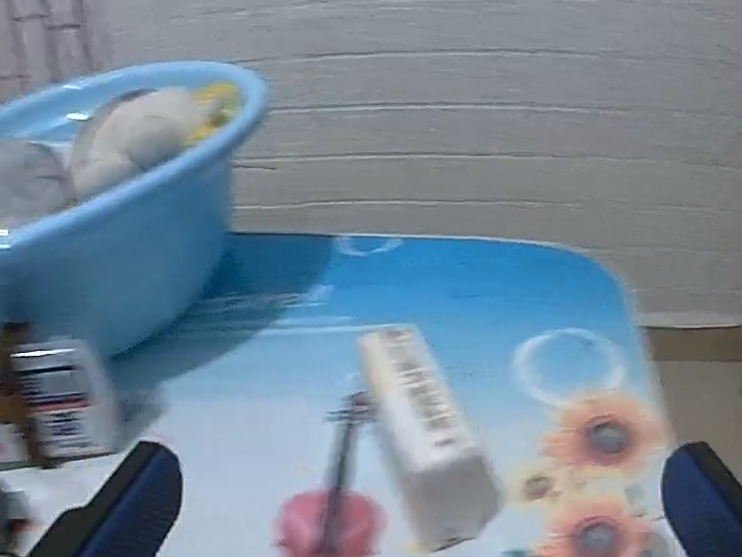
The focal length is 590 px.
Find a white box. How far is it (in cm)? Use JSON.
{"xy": [430, 439], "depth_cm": 16.0}
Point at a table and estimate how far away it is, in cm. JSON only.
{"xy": [278, 396], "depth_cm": 23.8}
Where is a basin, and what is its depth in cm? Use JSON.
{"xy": [49, 224], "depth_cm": 16.9}
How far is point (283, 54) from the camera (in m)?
0.751
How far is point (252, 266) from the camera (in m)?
0.320
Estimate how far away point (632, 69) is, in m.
0.712
